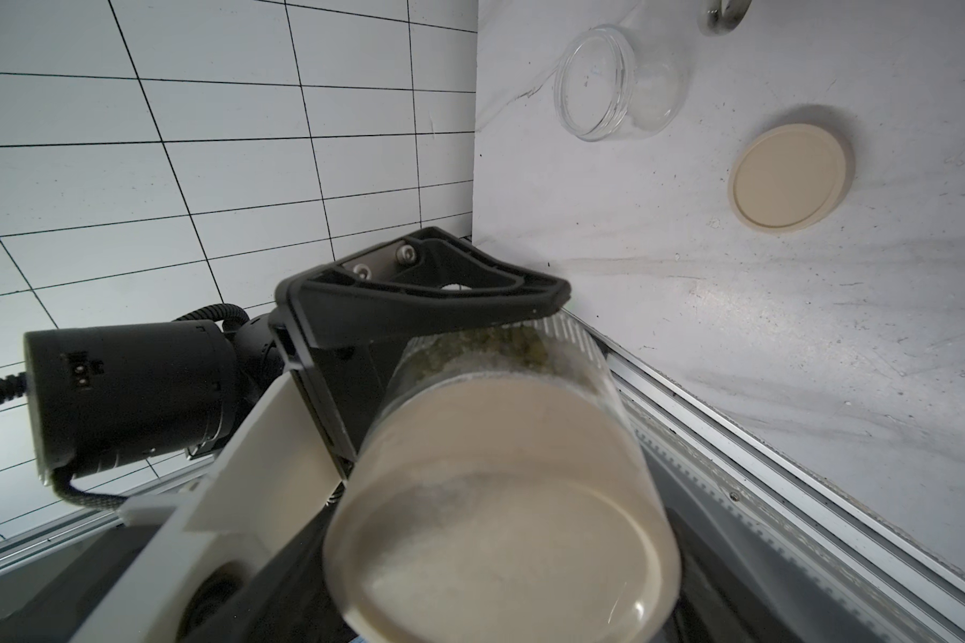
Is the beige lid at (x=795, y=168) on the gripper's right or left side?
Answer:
Right.
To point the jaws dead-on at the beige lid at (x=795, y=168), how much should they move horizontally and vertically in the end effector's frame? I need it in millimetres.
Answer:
230 millimetres to the right, 62 millimetres up.
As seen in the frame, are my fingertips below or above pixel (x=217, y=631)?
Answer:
Above.
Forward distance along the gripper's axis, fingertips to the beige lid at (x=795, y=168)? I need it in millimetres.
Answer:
About 243 millimetres.
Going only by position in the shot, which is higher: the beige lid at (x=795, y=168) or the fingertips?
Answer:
The beige lid at (x=795, y=168).
